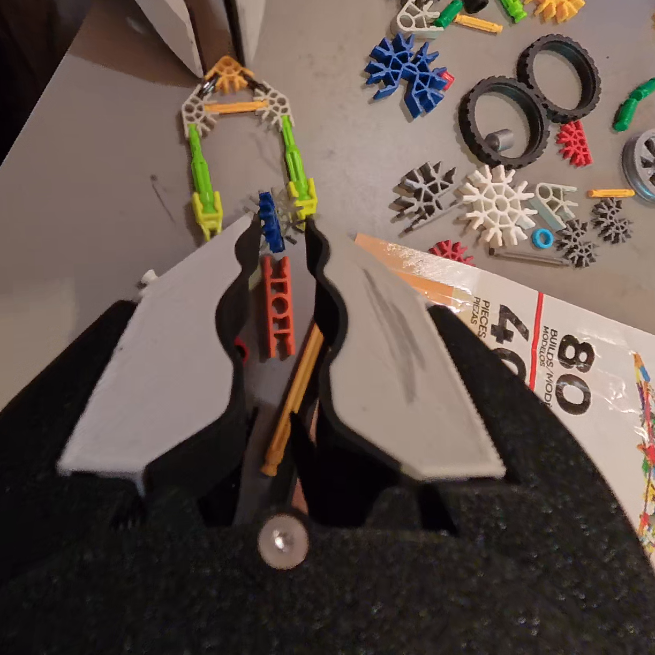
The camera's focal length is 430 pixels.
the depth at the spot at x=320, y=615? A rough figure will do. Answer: around 5 cm
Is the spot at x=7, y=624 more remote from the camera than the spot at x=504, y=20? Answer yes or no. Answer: no
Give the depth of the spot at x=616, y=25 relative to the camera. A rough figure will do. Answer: around 23 cm
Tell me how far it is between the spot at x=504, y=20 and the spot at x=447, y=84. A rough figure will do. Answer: around 6 cm
